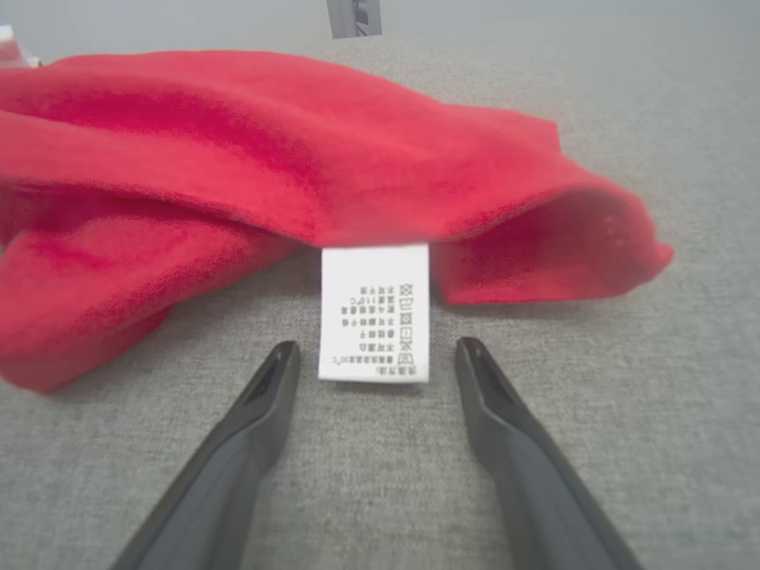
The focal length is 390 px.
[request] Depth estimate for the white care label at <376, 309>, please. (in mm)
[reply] Looks like 90 millimetres.
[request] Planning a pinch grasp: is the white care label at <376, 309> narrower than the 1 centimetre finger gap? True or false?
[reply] False
